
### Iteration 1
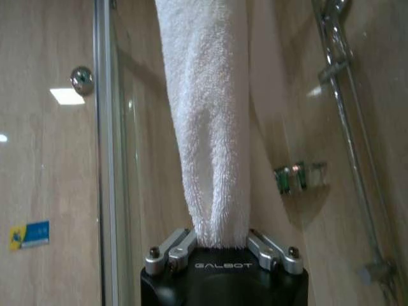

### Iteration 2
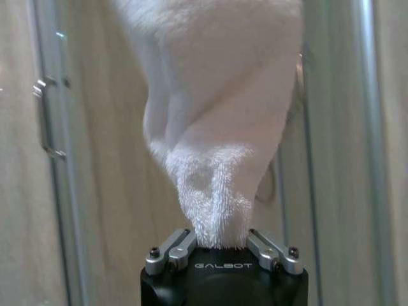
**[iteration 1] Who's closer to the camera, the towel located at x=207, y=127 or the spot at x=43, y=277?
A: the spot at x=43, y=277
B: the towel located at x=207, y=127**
B

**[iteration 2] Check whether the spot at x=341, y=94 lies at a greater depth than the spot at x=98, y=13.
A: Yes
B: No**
B

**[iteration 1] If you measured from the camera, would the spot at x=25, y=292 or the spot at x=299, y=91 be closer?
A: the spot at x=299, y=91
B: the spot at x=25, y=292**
B

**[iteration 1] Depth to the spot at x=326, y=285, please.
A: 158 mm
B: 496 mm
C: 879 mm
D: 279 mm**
C

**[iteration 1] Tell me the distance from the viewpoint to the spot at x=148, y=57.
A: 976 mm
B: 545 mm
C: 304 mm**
A

